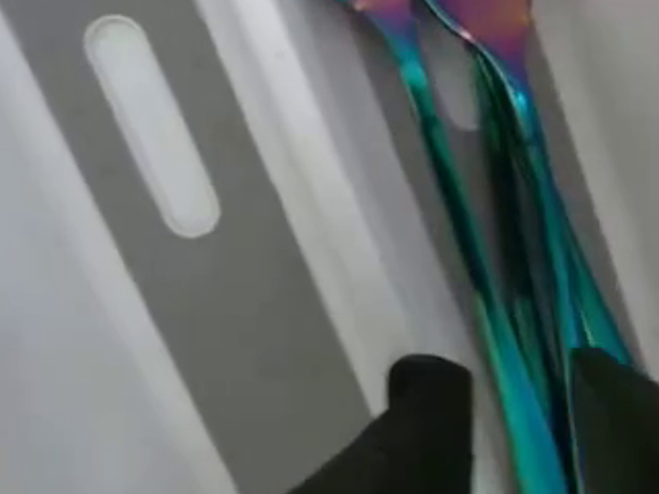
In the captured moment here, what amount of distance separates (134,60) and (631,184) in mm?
90

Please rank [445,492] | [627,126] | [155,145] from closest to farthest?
[445,492], [627,126], [155,145]

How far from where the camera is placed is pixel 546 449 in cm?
11.7

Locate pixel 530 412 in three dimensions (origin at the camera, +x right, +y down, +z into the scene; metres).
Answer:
(0.036, 0.030, 0.115)

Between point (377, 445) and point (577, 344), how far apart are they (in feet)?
0.18

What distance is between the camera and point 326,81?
4.57 inches

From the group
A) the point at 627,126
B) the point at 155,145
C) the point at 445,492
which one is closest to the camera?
the point at 445,492

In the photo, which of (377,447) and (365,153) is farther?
(365,153)

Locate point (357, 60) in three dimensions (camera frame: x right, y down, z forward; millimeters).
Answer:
(5, -32, 116)

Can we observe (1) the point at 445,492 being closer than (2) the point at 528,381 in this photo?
Yes

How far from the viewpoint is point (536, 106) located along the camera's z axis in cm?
10.8

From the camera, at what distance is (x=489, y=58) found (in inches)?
4.27

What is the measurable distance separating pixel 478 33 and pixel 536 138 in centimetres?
2.0

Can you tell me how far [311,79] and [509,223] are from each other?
0.136 feet

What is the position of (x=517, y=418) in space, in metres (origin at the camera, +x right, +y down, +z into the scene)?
(0.034, 0.031, 0.116)

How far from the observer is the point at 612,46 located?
0.339 ft

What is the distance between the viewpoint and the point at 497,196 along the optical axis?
0.359 feet

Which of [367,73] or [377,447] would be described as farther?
[367,73]

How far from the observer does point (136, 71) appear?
0.13m

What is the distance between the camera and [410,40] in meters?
0.11

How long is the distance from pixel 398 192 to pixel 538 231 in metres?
0.03

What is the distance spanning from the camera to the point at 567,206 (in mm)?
109
